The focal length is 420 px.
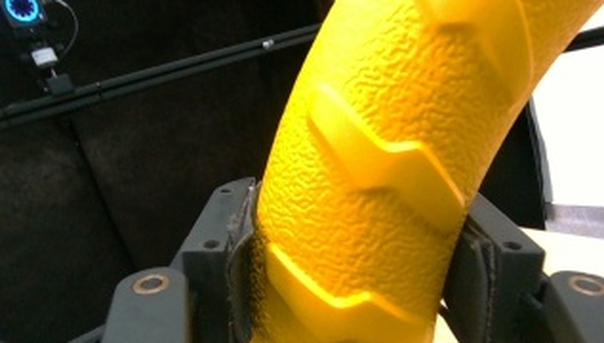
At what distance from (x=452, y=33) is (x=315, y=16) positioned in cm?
132.0

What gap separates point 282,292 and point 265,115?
3.837ft

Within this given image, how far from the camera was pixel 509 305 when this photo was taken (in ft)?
0.23

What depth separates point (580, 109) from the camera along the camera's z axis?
1.31 metres

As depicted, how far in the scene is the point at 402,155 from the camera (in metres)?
0.07

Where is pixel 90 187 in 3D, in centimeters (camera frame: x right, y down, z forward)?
(-52.0, 4.1, 102.3)

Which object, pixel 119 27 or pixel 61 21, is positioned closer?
pixel 61 21

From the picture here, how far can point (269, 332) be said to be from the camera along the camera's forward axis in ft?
0.27

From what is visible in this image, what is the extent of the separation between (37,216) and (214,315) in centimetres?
107.4

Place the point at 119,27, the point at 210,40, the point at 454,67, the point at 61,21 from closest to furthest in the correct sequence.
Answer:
the point at 454,67 → the point at 61,21 → the point at 119,27 → the point at 210,40

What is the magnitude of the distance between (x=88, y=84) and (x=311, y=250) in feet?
3.55

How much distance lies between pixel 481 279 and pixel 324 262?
0.03 m

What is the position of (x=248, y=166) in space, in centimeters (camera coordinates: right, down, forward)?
(-15.5, -1.3, 121.3)

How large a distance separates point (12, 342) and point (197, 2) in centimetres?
93.4

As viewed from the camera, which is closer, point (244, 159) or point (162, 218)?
point (162, 218)

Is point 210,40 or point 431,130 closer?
point 431,130

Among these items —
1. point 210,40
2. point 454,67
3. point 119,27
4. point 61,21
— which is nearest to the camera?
point 454,67

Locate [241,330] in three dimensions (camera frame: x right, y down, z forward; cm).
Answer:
(-1.2, 3.0, 7.8)

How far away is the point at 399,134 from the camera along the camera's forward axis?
0.215 ft

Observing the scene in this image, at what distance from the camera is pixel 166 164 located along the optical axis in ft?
3.62

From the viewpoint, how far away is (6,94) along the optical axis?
0.91m

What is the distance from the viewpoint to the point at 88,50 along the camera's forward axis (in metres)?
1.00

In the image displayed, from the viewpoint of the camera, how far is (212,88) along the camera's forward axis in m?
1.14
